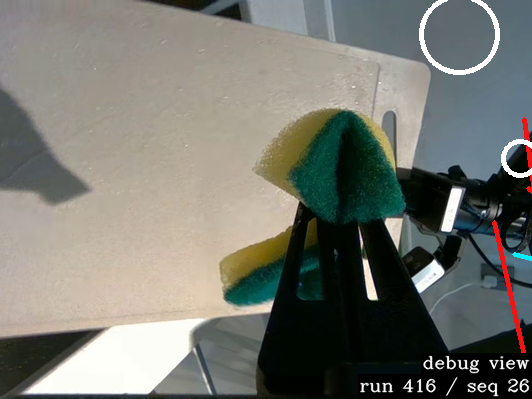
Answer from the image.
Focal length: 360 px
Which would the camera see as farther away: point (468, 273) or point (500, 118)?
Point (468, 273).
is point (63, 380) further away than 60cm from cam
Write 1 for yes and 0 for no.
0
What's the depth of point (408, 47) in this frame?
56.5cm.
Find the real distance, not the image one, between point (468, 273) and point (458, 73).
76.8cm.
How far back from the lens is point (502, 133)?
53.5cm.
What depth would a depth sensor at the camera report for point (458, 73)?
53.9cm.
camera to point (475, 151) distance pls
56.3cm.
